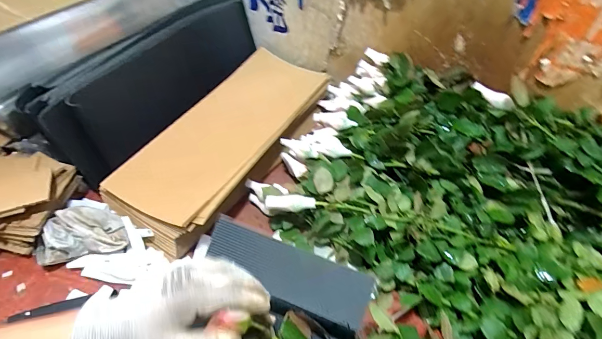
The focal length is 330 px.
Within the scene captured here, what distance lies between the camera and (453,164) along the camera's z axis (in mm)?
646

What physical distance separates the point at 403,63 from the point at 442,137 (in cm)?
20.6

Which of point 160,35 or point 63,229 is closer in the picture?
point 63,229

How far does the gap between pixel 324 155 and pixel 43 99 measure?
538 mm

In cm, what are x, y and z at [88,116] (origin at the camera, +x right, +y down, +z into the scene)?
(-40.7, -10.2, 63.1)

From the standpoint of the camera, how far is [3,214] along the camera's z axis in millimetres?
575

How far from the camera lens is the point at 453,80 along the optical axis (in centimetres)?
77.5

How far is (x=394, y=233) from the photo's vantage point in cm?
57.7

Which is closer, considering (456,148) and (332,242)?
(332,242)

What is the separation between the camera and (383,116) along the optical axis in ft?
2.474

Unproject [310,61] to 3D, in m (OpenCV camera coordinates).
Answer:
(0.027, -0.304, 0.924)

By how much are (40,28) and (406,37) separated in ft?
2.808

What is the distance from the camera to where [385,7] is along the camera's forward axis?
737 millimetres

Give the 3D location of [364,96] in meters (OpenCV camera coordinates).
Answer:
(0.154, -0.178, 0.800)

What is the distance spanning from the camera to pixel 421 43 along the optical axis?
77.3 centimetres

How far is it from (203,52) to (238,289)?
0.778m

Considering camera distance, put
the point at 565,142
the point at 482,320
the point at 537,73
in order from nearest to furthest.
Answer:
the point at 482,320 → the point at 565,142 → the point at 537,73

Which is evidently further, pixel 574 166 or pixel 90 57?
pixel 90 57

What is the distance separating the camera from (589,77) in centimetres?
68.0

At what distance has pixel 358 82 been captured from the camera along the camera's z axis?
33.63 inches

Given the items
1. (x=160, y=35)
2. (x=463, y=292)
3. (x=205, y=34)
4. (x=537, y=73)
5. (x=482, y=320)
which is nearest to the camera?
(x=482, y=320)

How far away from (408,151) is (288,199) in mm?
260

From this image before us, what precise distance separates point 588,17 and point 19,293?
1.148 metres
